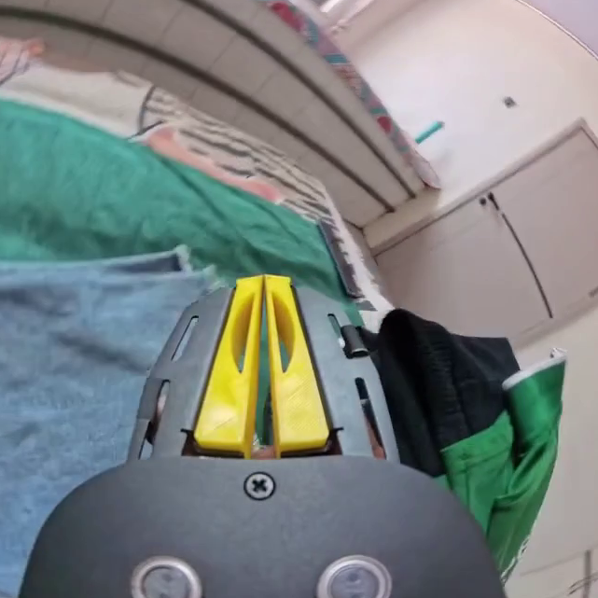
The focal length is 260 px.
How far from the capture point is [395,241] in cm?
223.1

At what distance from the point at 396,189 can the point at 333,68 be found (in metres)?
1.258

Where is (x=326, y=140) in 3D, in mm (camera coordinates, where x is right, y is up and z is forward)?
(171, 886, 1315)

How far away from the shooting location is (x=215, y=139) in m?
0.474

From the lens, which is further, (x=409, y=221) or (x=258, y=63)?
(x=409, y=221)

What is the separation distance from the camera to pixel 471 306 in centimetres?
183.6

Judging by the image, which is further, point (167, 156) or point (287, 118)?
point (287, 118)

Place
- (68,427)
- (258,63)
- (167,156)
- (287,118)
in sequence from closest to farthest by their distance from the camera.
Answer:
(68,427) → (167,156) → (258,63) → (287,118)

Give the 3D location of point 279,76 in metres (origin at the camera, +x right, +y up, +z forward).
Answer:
(-0.057, 0.958, 0.882)

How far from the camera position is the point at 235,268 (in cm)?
37.0

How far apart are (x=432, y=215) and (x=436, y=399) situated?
2200mm

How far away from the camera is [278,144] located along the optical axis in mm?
1247

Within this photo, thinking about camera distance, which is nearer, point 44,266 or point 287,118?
point 44,266

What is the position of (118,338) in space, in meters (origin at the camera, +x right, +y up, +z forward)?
(-0.156, -0.036, 0.192)

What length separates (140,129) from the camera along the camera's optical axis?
32.8cm

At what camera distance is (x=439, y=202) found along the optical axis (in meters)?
1.945

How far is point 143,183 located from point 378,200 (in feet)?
6.807

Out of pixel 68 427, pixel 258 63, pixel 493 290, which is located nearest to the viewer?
pixel 68 427

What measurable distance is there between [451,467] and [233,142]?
65.6 cm

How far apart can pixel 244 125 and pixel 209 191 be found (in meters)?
0.975

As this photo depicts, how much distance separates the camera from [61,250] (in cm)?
18.8

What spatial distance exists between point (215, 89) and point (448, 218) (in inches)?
75.62

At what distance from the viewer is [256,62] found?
0.794 m
